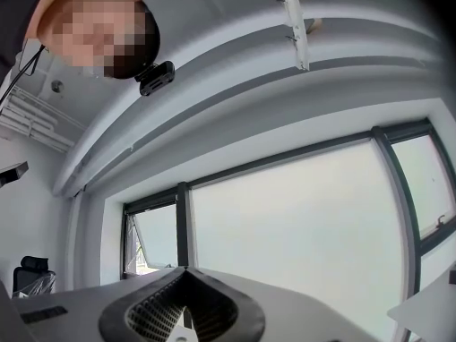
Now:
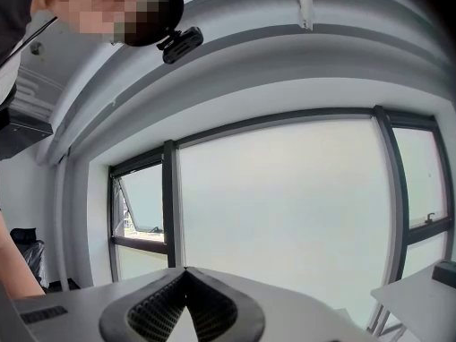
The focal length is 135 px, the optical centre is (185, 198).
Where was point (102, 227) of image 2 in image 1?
[115, 263]
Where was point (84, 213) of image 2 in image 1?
[98, 248]
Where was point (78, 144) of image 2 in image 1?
[95, 181]
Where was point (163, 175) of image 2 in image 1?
[177, 213]
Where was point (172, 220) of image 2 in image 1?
[187, 257]
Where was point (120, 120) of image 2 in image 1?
[136, 162]
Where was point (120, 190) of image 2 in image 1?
[134, 227]
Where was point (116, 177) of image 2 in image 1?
[130, 214]
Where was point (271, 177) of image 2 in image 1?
[281, 214]
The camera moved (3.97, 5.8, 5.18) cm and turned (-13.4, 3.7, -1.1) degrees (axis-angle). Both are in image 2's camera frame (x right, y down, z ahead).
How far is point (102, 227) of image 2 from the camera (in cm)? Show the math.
Same point in image 1: (115, 263)
Lens distortion: too large to triangulate
Depth ≈ 133.5 cm
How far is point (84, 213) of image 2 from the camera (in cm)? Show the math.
Same point in image 1: (98, 248)
Lens distortion: too large to triangulate
Depth ≈ 124.6 cm
